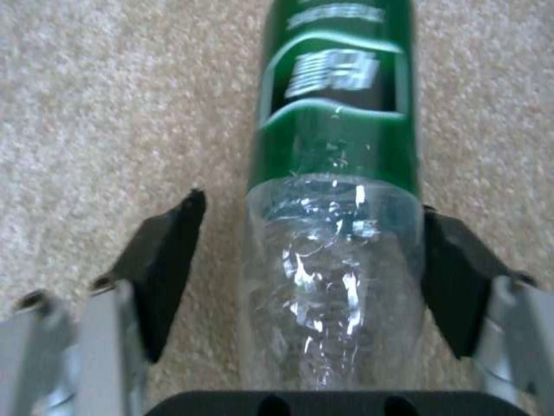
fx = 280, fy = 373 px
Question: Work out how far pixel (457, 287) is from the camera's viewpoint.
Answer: 8.6 cm

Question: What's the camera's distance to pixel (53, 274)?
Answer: 12.2 cm

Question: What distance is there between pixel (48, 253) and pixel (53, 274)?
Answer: 0.8 cm

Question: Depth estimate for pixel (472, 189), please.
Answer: 13.2 cm

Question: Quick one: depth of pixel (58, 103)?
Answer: 14.9 cm

